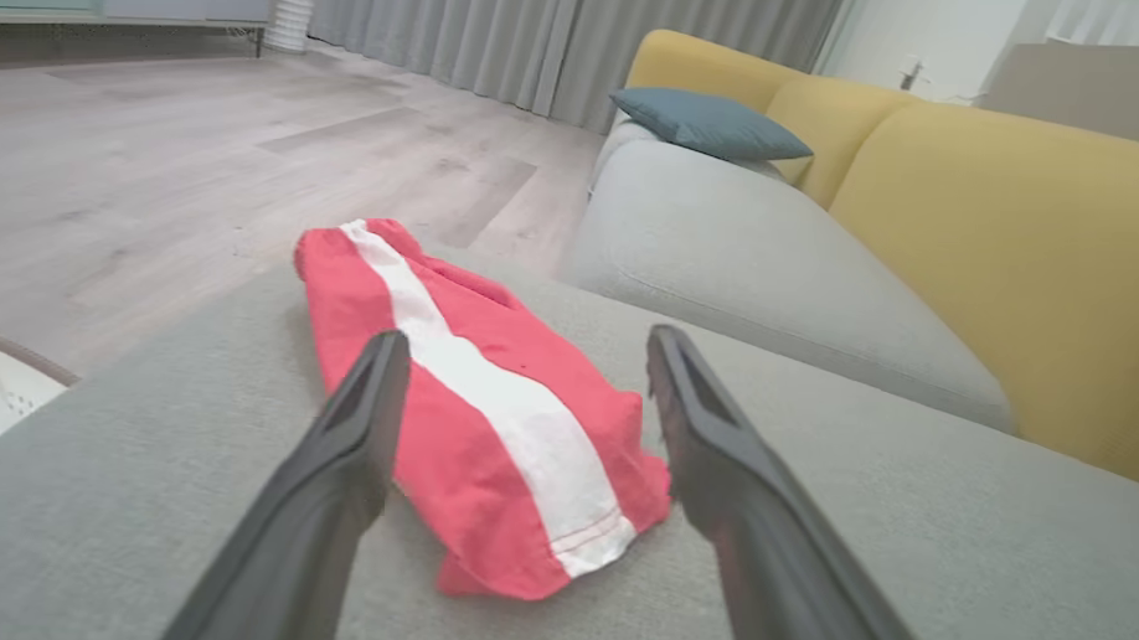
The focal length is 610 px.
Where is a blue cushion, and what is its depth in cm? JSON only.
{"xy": [707, 123], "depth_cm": 175.7}
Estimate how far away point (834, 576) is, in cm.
6.0
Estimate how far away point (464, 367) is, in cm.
32.7
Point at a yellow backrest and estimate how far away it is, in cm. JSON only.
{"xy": [1104, 253], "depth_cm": 72.1}
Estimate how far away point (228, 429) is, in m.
0.287
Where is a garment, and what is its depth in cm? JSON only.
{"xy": [531, 483], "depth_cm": 26.2}
